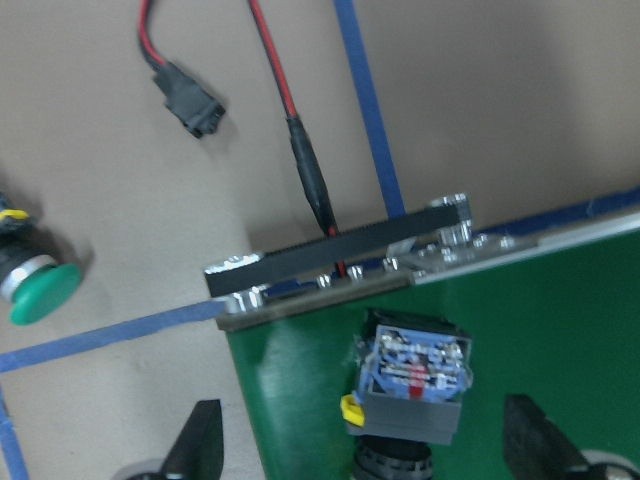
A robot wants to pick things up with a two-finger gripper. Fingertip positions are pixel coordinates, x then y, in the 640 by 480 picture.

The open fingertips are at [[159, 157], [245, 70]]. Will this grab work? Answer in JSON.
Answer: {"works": true}

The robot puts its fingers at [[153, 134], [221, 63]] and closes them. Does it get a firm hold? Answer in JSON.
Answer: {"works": true}

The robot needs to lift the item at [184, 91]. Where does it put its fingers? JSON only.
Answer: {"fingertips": [[157, 128], [213, 67]]}

